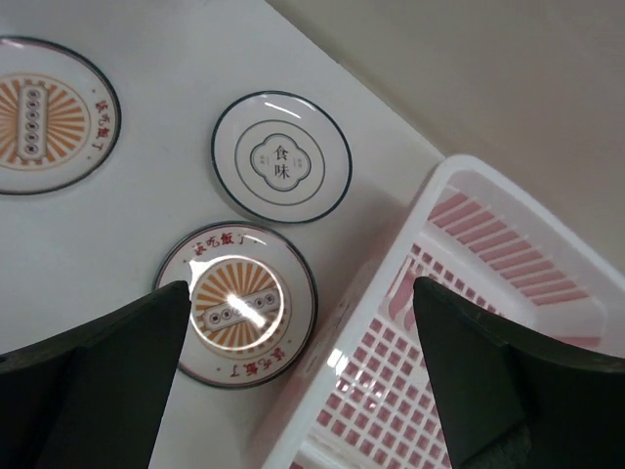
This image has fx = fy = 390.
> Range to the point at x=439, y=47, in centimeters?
Approximately 47.4 cm
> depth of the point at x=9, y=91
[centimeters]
Approximately 39.7 cm
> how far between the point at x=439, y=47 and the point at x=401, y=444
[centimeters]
Approximately 47.4 cm
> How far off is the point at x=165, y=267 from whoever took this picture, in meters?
Approximately 0.398 m
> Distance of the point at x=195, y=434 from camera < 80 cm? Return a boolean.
True
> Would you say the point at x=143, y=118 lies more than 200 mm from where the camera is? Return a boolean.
True
